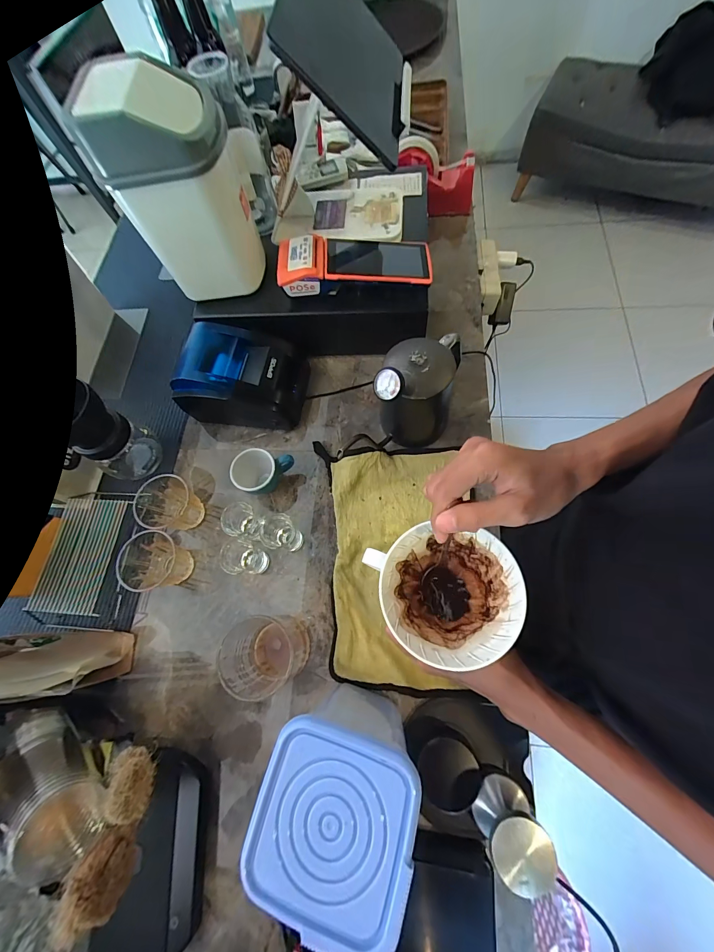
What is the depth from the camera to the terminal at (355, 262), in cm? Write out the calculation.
Edge pixels: (275, 270), (430, 256)
Actual span across the line of sight: about 22.6 cm
Apparent span = sqrt((430 - 275)^2 + (270 - 256)^2) = 156 px
Focal length: about 340 px
Depth = focal length * actual span / apparent span = 340 * 22.6 / 156 = 49.3 cm
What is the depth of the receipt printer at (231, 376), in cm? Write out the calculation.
Edge pixels: (176, 366), (307, 394)
Actual span across the line of sight: about 20.9 cm
Apparent span = sqrt((307 - 176)^2 + (394 - 366)^2) = 134 px
Depth = focal length * actual span / apparent span = 340 * 20.9 / 134 = 53.0 cm
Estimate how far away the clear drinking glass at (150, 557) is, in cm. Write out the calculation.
Edge pixels: (115, 562), (194, 562)
Actual span across the line of sight: about 10.7 cm
Apparent span = 194 - 115 = 79 px
Depth = focal length * actual span / apparent span = 340 * 10.7 / 79 = 46.1 cm
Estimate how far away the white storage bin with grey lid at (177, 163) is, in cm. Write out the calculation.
Edge pixels: (106, 56), (254, 293)
Actual span across the line of sight: about 36.1 cm
Apparent span = sqrt((254 - 106)^2 + (293 - 56)^2) = 279 px
Depth = focal length * actual span / apparent span = 340 * 36.1 / 279 = 44.0 cm
